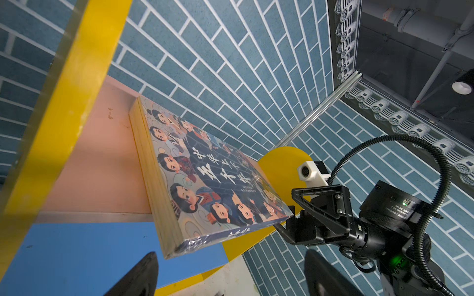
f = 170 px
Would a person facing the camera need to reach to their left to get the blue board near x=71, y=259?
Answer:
No.
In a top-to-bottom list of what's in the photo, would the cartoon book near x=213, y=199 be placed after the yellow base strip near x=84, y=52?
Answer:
Yes.
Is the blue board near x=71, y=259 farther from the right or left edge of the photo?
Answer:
Right.
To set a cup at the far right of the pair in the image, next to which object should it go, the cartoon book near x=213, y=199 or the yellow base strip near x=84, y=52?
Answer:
The cartoon book.
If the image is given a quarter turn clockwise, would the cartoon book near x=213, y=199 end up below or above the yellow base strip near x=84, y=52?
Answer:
Below.
